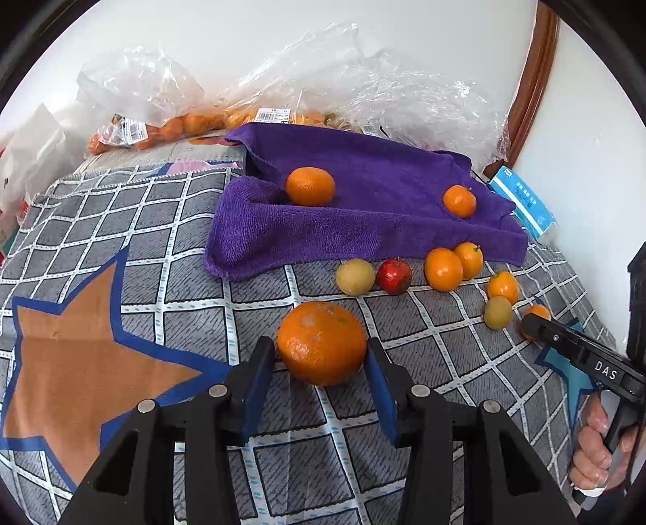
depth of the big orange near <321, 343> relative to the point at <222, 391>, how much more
2.6 centimeters
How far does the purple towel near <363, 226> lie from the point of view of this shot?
16.0 centimeters
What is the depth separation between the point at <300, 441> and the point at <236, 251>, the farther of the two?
4.9 centimeters
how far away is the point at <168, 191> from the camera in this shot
19.2 centimeters
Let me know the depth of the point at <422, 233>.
17.6 centimeters
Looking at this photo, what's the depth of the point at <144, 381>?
9.2 centimeters
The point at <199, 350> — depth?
11.1 centimeters
